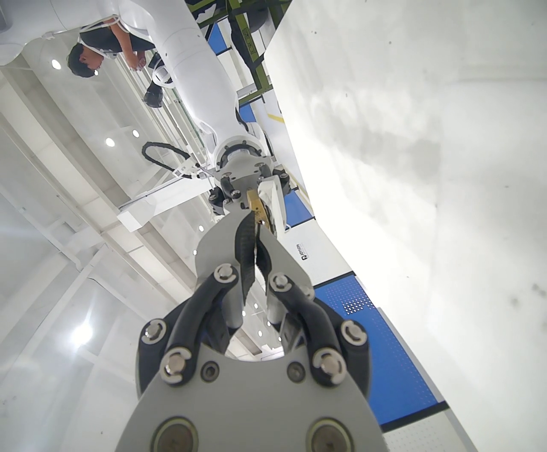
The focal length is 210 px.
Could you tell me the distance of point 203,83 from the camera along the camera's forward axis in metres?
0.29

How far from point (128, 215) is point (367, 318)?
392.7 cm

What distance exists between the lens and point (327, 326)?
72 millimetres

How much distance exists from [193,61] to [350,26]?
0.21 meters

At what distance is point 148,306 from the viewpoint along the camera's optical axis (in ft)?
12.92

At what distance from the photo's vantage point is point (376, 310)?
2176mm

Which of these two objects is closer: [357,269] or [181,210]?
[357,269]

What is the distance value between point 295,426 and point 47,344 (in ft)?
12.04

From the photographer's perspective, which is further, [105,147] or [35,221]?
[105,147]

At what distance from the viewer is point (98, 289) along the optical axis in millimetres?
3122

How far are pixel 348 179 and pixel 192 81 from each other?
0.30 meters

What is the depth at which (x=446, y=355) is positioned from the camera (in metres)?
0.26

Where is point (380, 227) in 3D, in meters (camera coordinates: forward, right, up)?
(0.317, 0.192, 0.001)

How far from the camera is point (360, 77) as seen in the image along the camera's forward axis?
0.21 metres

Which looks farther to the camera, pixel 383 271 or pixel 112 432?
pixel 112 432

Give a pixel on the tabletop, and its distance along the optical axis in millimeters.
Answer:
(405, 127), 181 millimeters

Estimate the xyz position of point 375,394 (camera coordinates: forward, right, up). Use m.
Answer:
(1.614, 0.979, -1.393)

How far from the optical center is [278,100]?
0.59m
